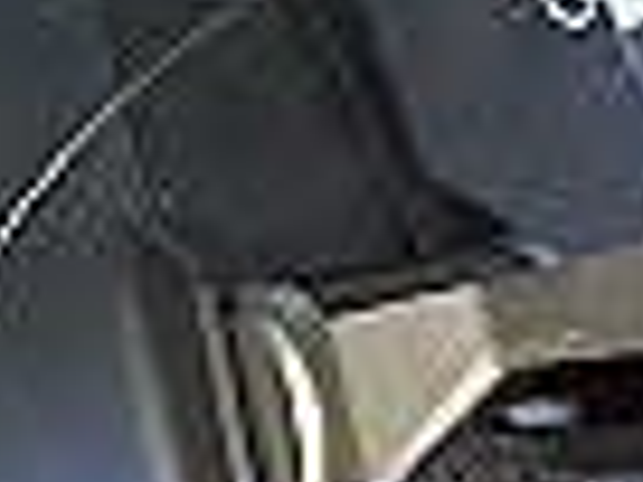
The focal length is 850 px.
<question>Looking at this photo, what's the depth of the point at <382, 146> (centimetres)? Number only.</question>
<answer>59.7</answer>
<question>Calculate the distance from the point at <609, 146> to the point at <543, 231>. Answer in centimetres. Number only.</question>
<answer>10.5</answer>
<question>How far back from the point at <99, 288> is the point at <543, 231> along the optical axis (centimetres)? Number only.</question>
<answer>17.1</answer>
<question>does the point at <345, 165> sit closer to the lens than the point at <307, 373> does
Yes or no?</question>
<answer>no</answer>
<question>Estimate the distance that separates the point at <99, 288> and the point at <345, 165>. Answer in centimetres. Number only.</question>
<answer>21.2</answer>
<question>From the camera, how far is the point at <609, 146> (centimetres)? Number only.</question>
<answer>66.7</answer>
